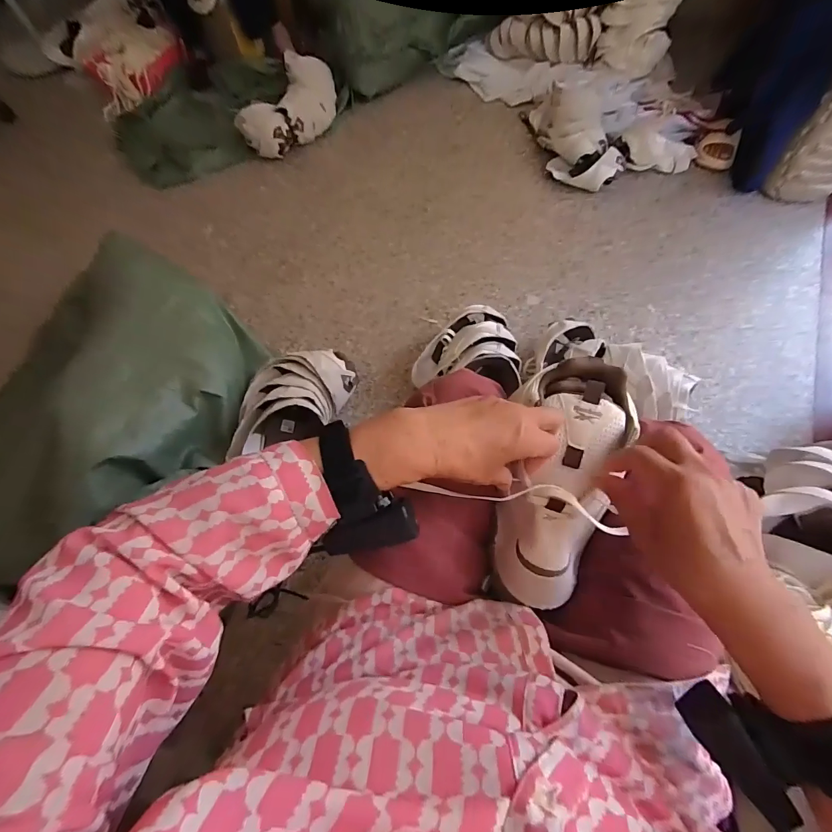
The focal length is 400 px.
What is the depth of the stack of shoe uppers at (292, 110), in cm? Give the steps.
Edges: (327, 63), (256, 154)
Actual size ≈ 37.4 cm
Size in pixels = √((327 - 256)² + (154 - 63)²) = 115 px
Depth = focal length × actual size / size in pixels = 400 × 37.4 / 115 = 130.1 cm
